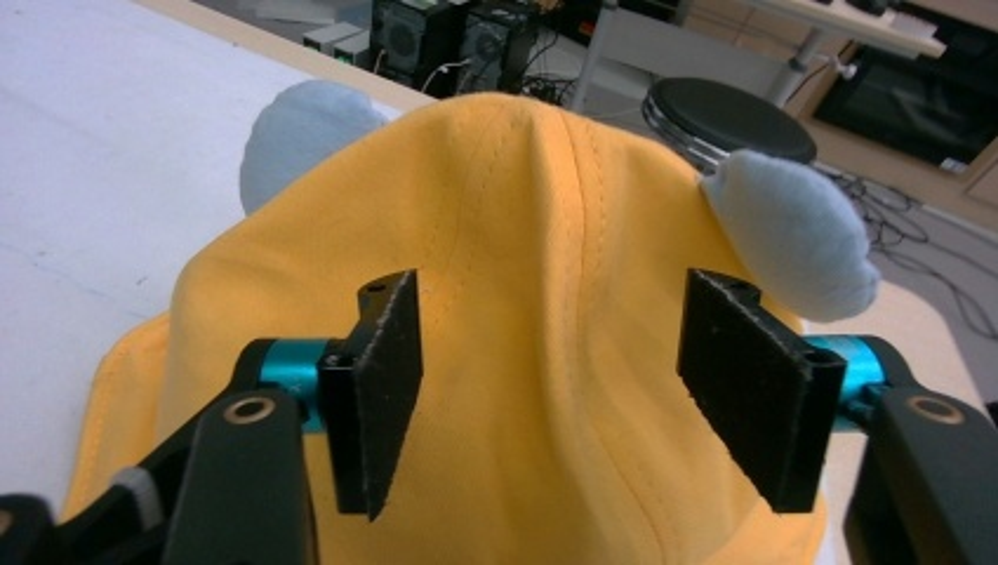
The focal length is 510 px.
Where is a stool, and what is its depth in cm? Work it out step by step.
Position in the image: (712, 121)
Opposite edges: (646, 101), (797, 161)
Apparent size = sqrt((797 - 646)**2 + (161 - 101)**2) = 162 px
Actual size ~ 27.4 cm
Depth = focal length * actual size / apparent size = 510 * 27.4 / 162 = 86.3 cm
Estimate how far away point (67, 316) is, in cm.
17.7
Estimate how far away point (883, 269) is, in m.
1.698
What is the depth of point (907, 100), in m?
1.969
